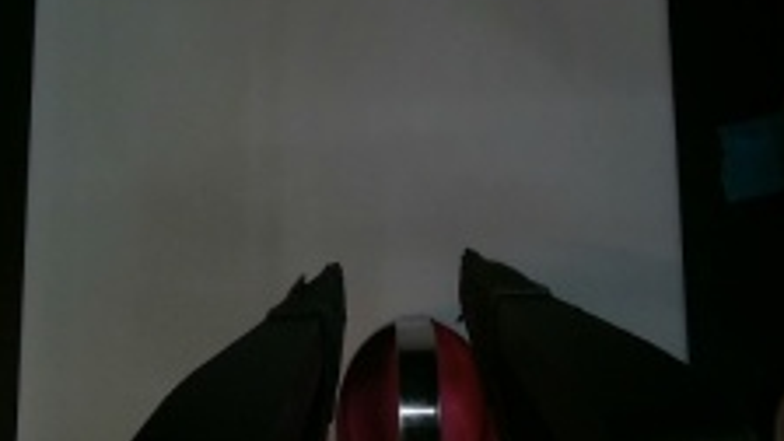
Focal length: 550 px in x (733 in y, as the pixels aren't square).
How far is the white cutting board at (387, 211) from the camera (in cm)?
21.3
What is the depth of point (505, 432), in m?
0.117
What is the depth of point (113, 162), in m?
0.216
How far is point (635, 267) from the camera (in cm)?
20.4
